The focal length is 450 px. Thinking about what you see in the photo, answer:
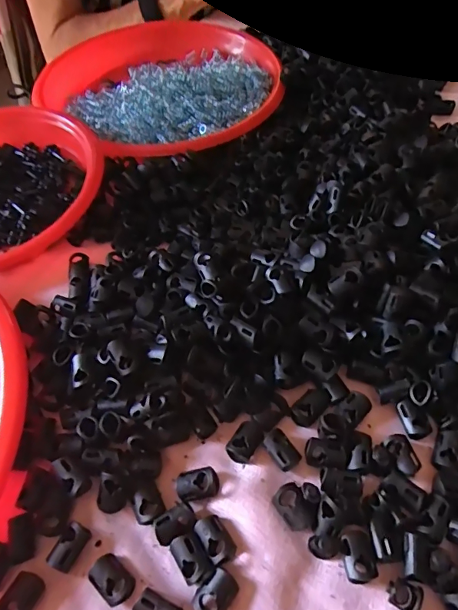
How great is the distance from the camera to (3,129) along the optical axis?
14.98 inches

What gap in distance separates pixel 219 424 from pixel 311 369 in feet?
0.194

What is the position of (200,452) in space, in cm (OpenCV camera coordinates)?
(-1.5, 7.8, 23.6)

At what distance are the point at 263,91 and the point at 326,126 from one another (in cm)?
6.7

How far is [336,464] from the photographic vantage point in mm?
224

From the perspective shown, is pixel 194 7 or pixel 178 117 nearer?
pixel 178 117

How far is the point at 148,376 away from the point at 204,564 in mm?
95

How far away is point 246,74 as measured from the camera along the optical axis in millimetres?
409

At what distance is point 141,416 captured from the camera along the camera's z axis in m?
0.233

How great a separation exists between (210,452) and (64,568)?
84 mm

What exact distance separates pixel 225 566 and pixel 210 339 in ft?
0.365

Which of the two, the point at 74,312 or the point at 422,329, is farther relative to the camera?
the point at 74,312

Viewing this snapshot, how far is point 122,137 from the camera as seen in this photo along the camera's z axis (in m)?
0.375

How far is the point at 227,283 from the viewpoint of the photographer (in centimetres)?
26.7

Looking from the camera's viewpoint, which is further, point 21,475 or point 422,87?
point 422,87

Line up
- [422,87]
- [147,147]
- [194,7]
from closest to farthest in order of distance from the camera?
1. [147,147]
2. [422,87]
3. [194,7]

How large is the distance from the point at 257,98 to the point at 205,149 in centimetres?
7.8

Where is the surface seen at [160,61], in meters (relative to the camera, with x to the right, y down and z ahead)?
(-0.073, -0.260, 0.476)

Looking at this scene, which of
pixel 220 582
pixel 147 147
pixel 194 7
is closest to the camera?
pixel 220 582

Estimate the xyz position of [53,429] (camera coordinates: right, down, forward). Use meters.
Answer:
(-0.096, 0.068, 0.244)

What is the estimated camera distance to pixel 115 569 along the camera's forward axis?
0.661ft

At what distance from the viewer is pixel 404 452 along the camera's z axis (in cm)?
22.5

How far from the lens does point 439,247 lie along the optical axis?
0.268 meters
